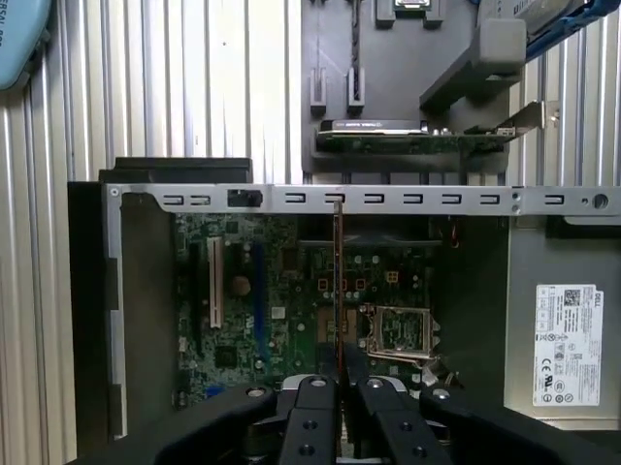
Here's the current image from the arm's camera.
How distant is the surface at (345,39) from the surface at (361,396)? about 0.355 m
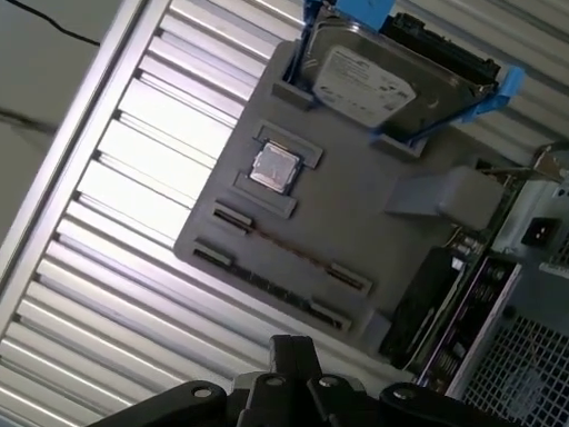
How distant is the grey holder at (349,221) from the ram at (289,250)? about 0.057 m
